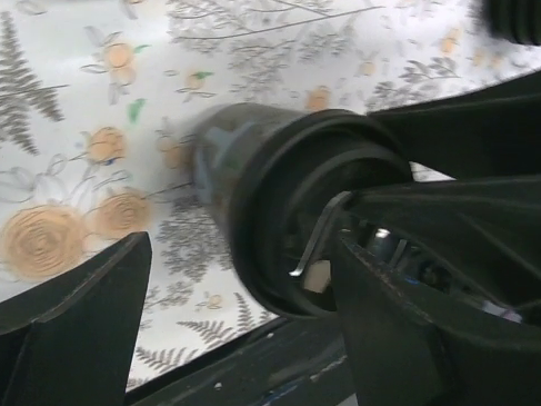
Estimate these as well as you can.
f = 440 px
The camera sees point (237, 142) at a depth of 18 cm.
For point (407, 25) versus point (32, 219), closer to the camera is point (32, 219).
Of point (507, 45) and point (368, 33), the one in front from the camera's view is point (368, 33).
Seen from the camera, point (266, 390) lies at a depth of 35 cm.
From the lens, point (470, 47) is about 37 cm away.
